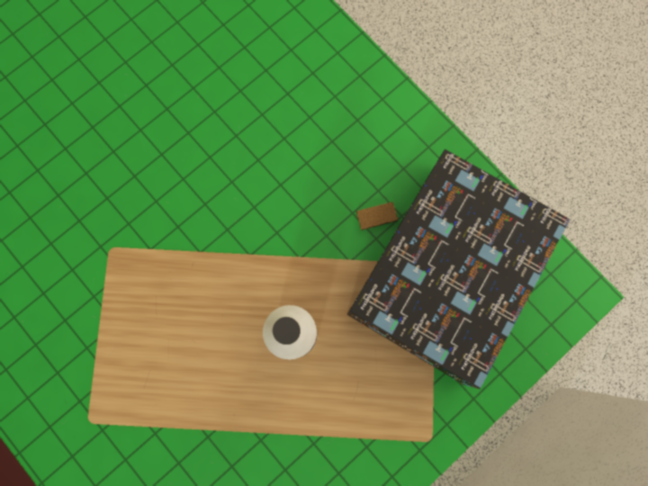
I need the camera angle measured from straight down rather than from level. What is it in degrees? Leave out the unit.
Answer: 10
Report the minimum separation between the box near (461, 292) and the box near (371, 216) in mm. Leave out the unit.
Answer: 5
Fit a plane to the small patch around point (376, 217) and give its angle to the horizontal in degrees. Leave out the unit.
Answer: 0
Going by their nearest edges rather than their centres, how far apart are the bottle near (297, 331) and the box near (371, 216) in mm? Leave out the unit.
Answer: 148
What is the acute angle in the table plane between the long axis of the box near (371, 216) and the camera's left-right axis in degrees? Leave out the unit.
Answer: 15
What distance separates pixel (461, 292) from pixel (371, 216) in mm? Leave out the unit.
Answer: 178
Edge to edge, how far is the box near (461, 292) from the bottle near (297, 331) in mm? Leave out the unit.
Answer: 47
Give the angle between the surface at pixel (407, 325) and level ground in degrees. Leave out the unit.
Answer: 0
